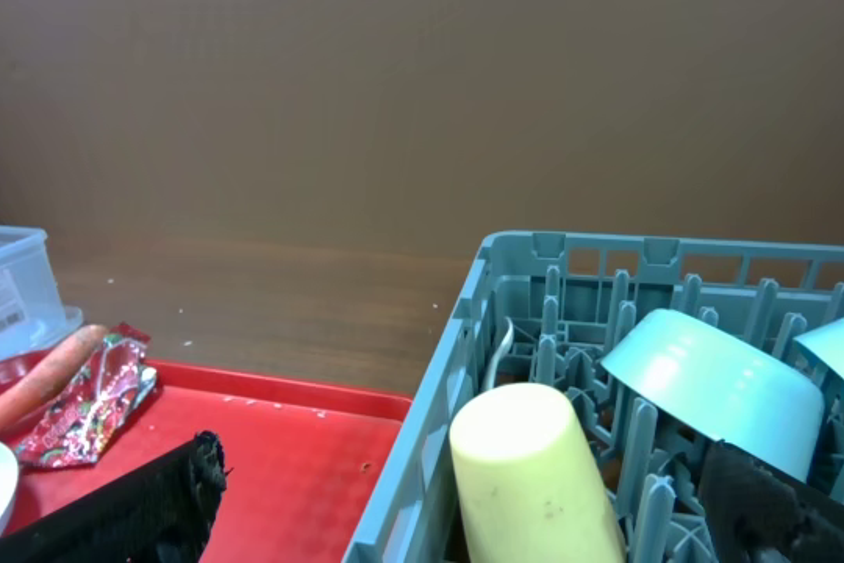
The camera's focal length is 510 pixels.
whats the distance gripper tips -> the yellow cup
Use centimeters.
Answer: About 12.6 cm.
